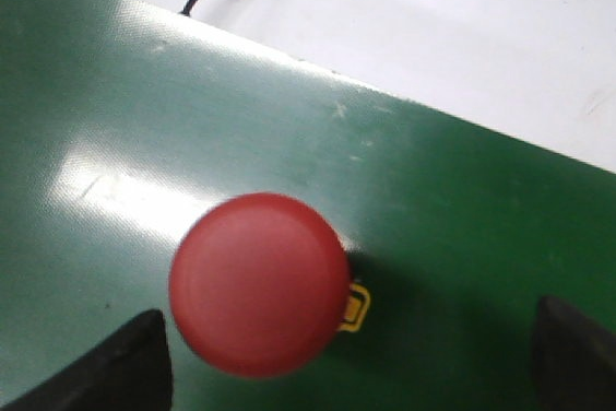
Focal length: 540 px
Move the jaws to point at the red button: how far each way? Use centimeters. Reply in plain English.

1.9 centimetres left and 1.9 centimetres up should do it.

